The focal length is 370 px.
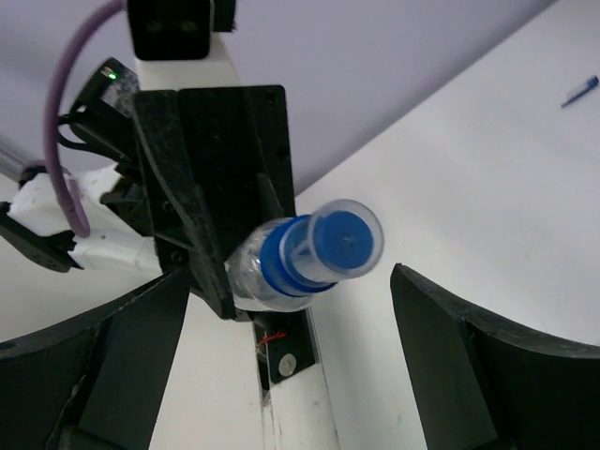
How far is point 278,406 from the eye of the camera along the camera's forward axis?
47.7cm

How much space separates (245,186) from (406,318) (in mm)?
126

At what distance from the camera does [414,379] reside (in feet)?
0.395

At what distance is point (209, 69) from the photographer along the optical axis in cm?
20.9

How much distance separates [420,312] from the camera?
11.4 cm

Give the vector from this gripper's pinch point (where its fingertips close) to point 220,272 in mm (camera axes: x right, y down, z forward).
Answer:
(-29, 0, 9)

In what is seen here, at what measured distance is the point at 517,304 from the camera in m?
0.364

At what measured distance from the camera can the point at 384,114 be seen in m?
0.692

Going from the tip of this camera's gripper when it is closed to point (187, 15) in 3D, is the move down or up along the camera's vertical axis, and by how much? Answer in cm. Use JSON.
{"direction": "up", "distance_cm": 12.9}

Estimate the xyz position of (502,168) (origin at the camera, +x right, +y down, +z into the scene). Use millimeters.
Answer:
(256, -76, 467)

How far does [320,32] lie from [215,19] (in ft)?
1.470

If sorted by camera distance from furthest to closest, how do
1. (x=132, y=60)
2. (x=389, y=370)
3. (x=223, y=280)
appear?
1. (x=132, y=60)
2. (x=389, y=370)
3. (x=223, y=280)

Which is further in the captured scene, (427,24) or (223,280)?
(427,24)

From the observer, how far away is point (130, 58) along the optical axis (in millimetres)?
557

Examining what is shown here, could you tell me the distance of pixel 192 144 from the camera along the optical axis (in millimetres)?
201

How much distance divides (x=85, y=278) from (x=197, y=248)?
83.3 centimetres

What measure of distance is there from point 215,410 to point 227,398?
28 millimetres

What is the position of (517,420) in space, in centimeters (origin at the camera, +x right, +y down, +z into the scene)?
(3.8, 3.4, 6.4)

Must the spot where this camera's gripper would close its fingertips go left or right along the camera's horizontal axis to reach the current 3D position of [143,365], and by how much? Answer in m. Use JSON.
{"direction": "left", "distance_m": 0.041}

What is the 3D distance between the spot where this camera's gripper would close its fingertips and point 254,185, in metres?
0.085

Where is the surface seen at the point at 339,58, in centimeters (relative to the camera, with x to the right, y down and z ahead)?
(6.4, -28.3, 61.8)

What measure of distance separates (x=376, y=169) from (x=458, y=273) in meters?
0.264

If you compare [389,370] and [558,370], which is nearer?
[558,370]

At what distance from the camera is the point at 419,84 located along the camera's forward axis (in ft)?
2.175

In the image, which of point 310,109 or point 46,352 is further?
point 310,109

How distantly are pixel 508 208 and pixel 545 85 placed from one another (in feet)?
0.671

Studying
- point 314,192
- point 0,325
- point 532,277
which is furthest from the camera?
point 0,325
